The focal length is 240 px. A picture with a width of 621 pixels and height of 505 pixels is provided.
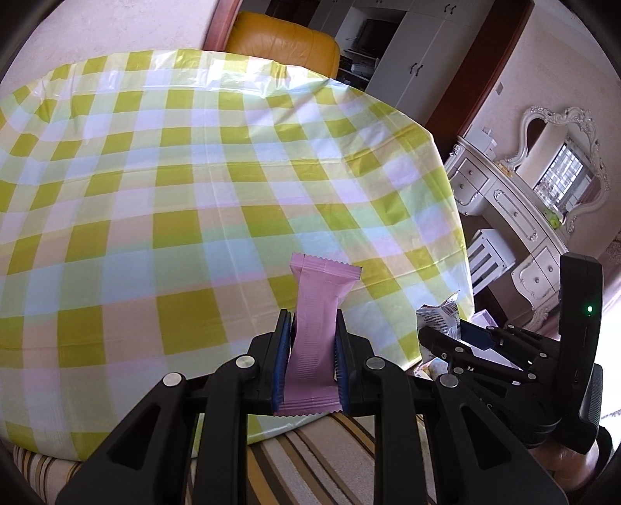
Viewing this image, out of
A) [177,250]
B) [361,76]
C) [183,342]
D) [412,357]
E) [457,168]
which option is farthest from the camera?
[361,76]

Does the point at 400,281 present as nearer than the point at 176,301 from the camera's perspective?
No

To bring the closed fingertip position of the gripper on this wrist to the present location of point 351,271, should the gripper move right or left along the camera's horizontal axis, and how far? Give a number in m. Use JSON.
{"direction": "right", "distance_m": 0.022}

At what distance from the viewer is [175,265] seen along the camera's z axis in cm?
20.9

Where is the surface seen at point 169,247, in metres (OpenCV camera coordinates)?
(-0.148, -0.012, 0.218)

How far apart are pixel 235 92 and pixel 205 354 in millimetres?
512

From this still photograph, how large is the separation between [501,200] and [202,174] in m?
1.454

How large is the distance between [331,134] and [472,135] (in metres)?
1.404

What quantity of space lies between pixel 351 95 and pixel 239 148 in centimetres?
33.2

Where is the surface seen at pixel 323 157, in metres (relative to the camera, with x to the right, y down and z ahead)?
(0.023, -0.191, 0.425)

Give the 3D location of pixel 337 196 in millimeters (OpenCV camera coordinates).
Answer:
(43, -102, 385)

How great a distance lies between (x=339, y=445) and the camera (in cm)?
13.9

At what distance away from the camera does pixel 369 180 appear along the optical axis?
41.9 cm

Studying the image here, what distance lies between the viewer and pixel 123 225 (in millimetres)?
209

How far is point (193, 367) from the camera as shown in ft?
0.524

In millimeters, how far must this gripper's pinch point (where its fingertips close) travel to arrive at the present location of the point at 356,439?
111

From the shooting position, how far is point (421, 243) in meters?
0.379

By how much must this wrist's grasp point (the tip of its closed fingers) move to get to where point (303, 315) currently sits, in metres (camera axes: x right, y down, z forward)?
(-0.003, -0.008, -0.021)

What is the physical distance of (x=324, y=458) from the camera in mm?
127

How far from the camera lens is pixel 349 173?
1.400 feet

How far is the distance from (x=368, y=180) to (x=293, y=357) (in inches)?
15.40

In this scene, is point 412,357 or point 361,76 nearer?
point 412,357

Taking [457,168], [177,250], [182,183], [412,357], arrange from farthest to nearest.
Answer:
[457,168], [182,183], [412,357], [177,250]

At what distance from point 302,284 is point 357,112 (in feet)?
1.641

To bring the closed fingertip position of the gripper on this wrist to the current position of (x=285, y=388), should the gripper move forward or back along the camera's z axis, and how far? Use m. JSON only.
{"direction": "back", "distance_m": 0.041}

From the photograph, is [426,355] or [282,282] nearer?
[426,355]

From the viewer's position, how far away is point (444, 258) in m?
0.367
